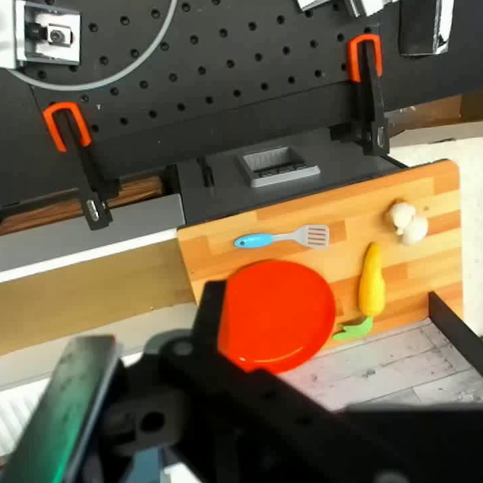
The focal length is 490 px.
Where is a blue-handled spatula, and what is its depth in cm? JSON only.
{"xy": [282, 238], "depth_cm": 67.1}
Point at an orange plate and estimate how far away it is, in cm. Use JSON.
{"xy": [282, 315], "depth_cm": 71.8}
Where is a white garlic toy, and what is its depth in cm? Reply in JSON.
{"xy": [409, 222], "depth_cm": 70.8}
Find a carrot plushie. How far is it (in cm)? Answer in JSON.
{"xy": [373, 285], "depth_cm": 73.0}
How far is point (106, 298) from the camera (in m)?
0.756
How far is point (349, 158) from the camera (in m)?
0.811
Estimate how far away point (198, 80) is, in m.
0.435
